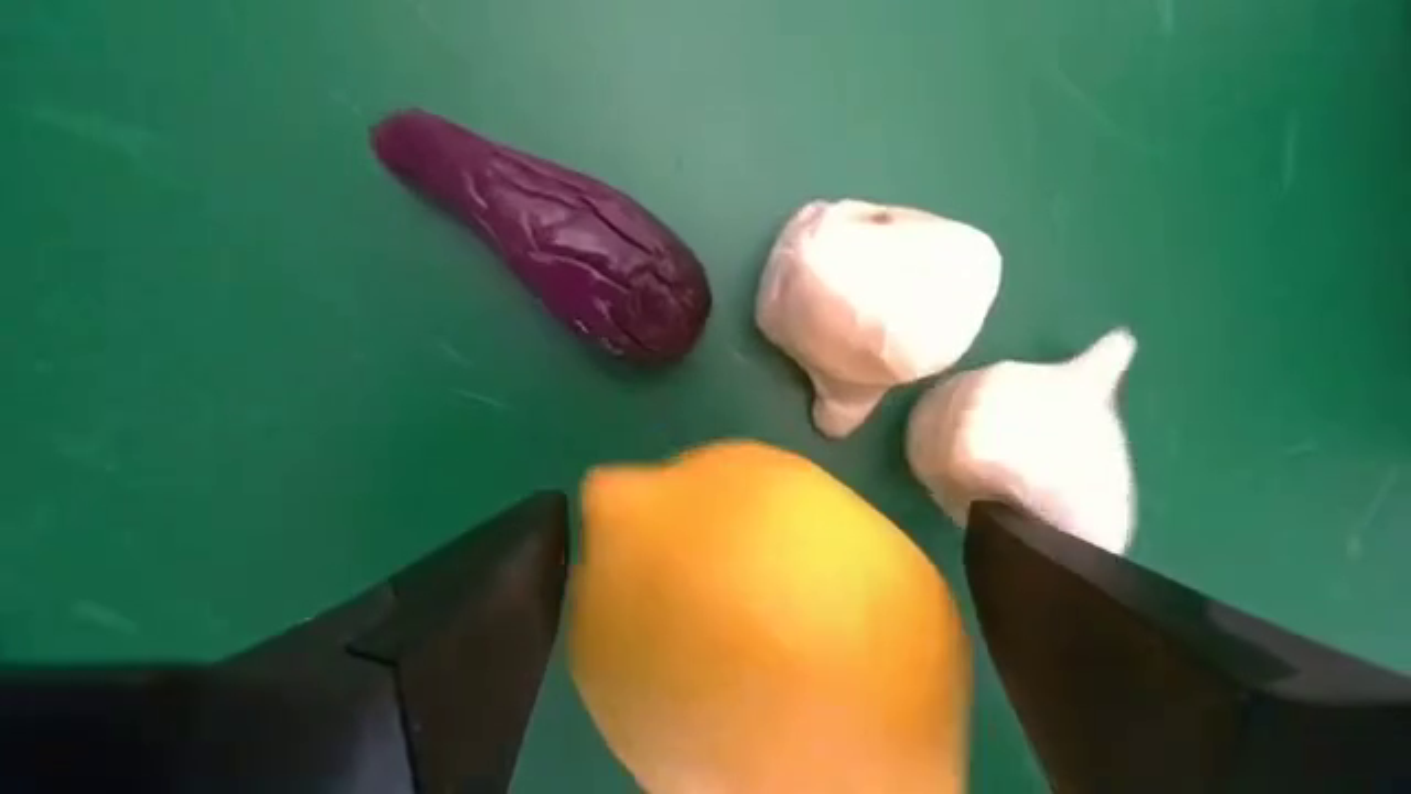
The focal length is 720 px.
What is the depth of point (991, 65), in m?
0.12
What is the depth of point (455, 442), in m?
0.12
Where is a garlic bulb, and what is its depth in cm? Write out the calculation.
Location: (878, 285)
Endpoints: (783, 348), (968, 225)
Span in pixels = √((968 - 783)² + (348 - 225)²) = 222 px
True span ≈ 3.2 cm
Distance from the camera = focal length × true span / span in pixels = 720 × 3.2 / 222 = 10.4 cm
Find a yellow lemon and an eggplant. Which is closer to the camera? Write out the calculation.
Yellow lemon: pixel (772, 647), depth ≈ 8.5 cm
Eggplant: pixel (609, 267), depth ≈ 10.6 cm
Comparison: 8.5 < 10.6
Answer: yellow lemon
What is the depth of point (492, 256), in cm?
12.0
